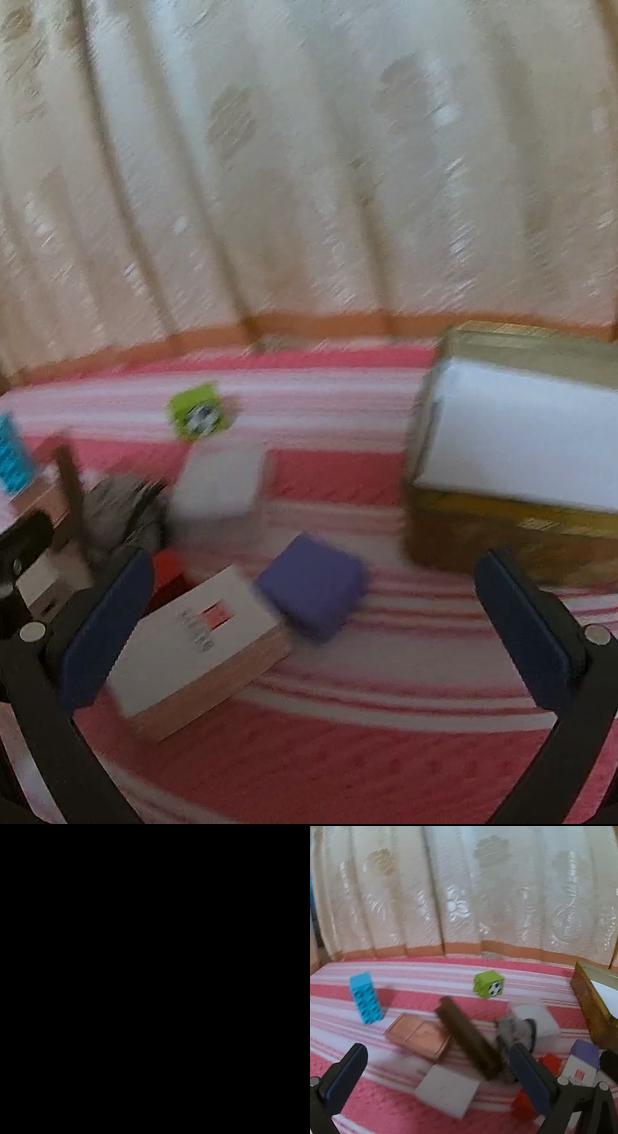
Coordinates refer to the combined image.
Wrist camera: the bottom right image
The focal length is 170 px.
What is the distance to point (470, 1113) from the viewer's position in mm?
112

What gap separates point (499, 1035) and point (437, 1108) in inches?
3.31

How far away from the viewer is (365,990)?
187 millimetres

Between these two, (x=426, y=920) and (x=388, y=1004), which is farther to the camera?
(x=426, y=920)

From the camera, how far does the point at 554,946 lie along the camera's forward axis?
1.280ft

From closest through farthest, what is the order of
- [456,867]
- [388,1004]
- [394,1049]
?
[394,1049] → [388,1004] → [456,867]

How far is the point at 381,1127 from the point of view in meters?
0.088

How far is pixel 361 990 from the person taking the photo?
0.607ft

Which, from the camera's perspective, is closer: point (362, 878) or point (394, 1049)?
point (394, 1049)

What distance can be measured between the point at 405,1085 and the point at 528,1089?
0.377 ft

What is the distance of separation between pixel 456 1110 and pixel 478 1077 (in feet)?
0.167

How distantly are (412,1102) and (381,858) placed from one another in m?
0.472

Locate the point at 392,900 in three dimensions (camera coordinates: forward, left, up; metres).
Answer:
(0.353, 0.164, 0.197)

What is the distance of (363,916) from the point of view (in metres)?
0.365

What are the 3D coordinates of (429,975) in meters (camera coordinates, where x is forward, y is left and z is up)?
(0.344, 0.070, 0.010)

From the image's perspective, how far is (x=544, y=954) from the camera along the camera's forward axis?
40.7cm

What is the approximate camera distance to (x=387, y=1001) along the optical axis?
10.09 inches
